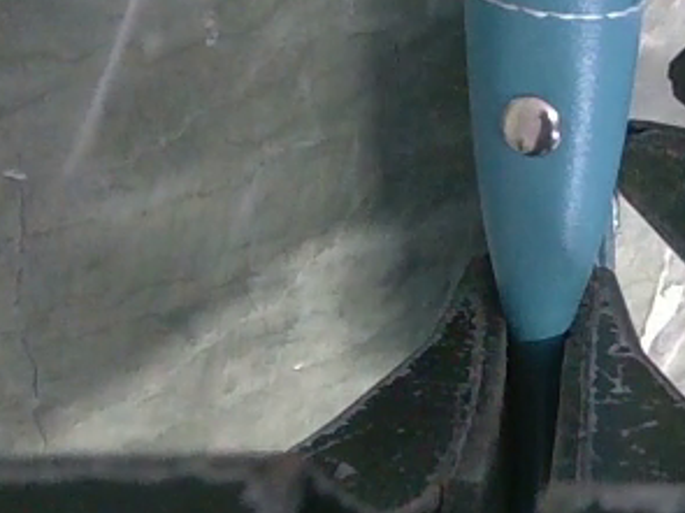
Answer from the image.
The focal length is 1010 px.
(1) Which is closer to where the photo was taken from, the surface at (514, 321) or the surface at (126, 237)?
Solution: The nearer to the camera, of the surface at (514, 321) and the surface at (126, 237), is the surface at (514, 321).
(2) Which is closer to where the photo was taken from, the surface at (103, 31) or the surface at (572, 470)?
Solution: The nearer to the camera, of the surface at (103, 31) and the surface at (572, 470), is the surface at (572, 470).
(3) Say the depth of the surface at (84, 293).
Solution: From the viewpoint of this photo, the surface at (84, 293) is 5.7 inches away.
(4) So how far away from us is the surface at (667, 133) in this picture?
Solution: The depth at the surface at (667, 133) is 5.9 inches.
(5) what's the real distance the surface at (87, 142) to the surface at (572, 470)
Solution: The distance separating the surface at (87, 142) and the surface at (572, 470) is roughly 3.2 inches.
